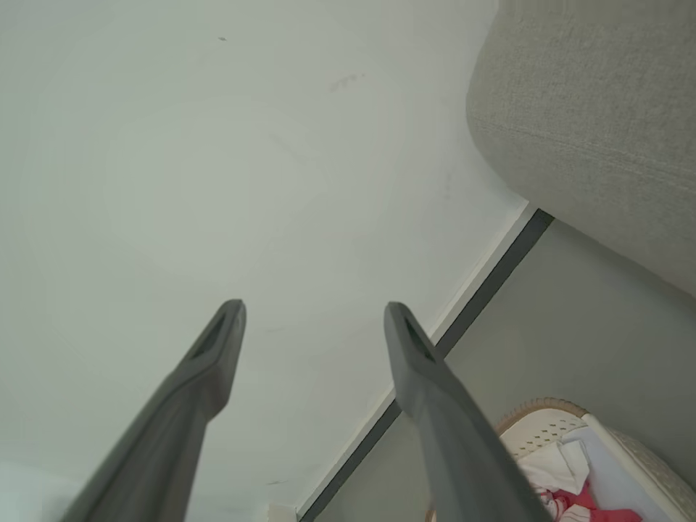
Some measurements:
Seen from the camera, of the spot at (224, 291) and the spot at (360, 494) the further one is the spot at (360, 494).
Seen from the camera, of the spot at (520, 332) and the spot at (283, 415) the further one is the spot at (283, 415).
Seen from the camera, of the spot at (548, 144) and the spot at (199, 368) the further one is the spot at (548, 144).
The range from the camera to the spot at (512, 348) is 62.7 cm.
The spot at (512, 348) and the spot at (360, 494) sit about 54.2 cm from each other.
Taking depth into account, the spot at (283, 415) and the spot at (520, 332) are 52.6 cm apart.
